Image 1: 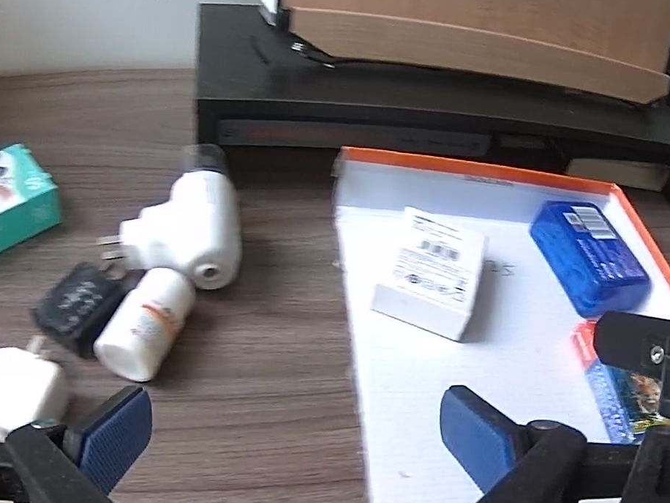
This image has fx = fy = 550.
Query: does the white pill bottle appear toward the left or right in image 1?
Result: Left
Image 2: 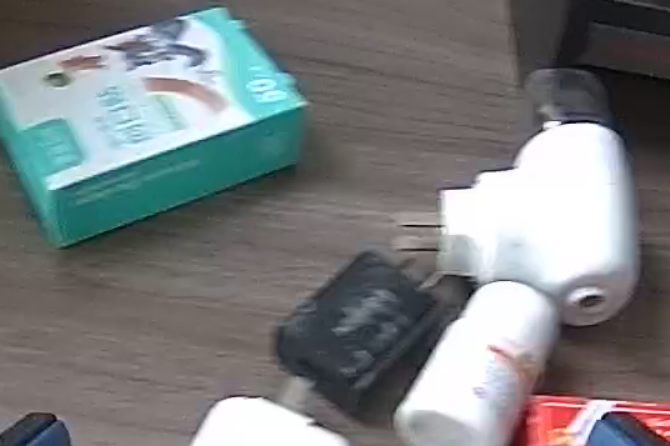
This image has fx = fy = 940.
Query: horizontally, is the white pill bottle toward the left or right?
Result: Right
